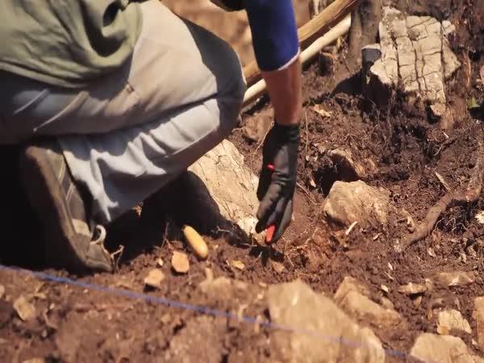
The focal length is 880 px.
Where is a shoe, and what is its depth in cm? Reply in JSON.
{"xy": [61, 211], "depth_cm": 135.0}
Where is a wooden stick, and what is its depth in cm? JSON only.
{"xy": [303, 56], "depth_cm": 203.2}
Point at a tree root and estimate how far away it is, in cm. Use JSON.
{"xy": [449, 202], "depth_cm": 178.8}
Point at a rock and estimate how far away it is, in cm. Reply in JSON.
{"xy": [410, 60], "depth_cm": 194.8}
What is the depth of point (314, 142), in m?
1.955
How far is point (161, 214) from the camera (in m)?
1.552
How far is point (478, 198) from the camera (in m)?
1.799
